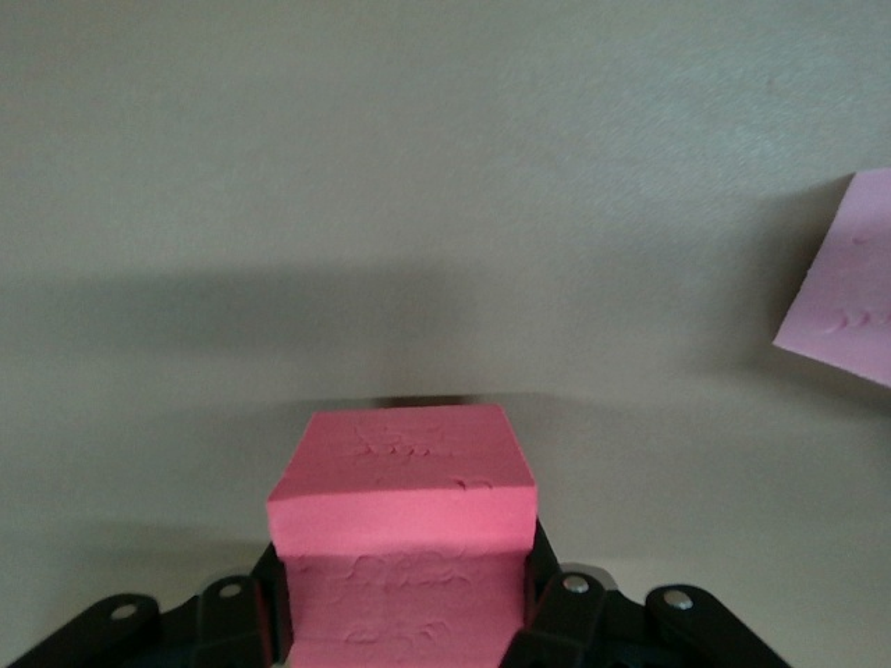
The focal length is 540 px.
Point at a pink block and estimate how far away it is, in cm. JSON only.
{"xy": [404, 511], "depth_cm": 12.2}
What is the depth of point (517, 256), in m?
0.19
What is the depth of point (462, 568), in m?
0.12
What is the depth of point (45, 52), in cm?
18.4
